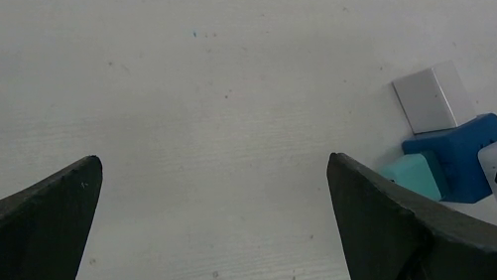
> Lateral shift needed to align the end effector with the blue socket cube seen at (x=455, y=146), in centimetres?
right by 18.5 cm
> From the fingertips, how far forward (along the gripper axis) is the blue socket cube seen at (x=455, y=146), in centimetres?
9.3 cm
